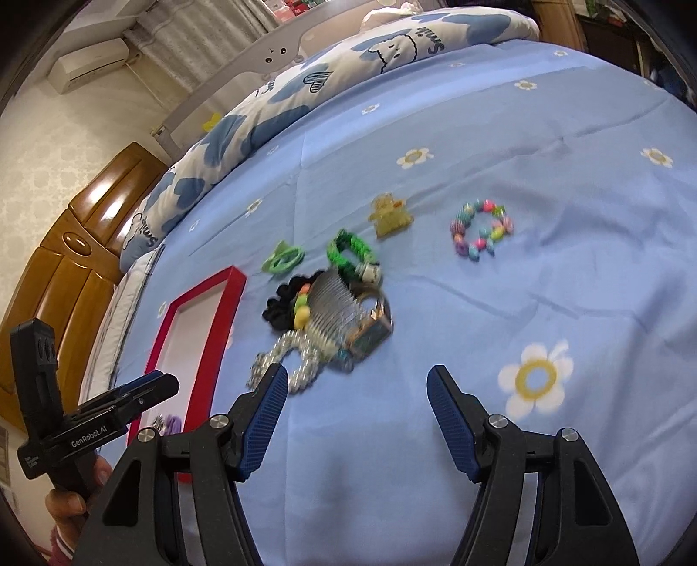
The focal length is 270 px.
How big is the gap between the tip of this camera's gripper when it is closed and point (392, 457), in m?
0.065

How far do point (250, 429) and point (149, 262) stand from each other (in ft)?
3.244

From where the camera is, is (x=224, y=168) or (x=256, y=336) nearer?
(x=256, y=336)

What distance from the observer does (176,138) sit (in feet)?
4.103

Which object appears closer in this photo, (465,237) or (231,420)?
(231,420)

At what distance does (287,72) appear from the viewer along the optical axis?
0.737 m

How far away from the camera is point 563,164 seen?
18.6cm

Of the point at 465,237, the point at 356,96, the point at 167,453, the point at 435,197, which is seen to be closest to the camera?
the point at 167,453

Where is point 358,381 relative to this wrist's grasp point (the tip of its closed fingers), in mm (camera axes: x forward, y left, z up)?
(58, -2, -23)

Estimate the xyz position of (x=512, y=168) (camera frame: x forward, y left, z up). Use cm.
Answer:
(21.8, -16.3, 13.6)

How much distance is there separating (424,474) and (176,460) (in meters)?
0.127

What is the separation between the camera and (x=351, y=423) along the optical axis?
0.170 metres

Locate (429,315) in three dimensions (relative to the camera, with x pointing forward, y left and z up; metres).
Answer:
(0.188, -0.054, -0.012)

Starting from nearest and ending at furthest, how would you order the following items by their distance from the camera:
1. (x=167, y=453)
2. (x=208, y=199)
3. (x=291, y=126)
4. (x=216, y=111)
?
1. (x=167, y=453)
2. (x=291, y=126)
3. (x=208, y=199)
4. (x=216, y=111)

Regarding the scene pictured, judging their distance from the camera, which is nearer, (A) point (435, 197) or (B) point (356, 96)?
(A) point (435, 197)

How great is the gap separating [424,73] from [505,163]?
1.793 feet

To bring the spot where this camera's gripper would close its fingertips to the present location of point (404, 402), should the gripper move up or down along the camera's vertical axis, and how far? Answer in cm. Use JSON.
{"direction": "down", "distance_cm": 3.0}

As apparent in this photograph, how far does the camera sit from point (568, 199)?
0.546ft

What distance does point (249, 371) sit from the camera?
25.0 centimetres

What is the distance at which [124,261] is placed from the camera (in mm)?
825

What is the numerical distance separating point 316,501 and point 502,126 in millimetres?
444

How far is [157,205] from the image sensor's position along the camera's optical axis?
808mm

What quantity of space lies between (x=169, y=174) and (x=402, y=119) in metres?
1.021

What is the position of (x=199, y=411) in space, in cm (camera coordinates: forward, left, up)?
(23.3, 16.5, -11.9)

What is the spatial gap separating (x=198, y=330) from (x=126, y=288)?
63.4 cm

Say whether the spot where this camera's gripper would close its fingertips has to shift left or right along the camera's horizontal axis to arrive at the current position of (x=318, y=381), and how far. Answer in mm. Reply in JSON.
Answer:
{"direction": "left", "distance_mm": 29}

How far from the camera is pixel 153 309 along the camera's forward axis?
1.772 ft
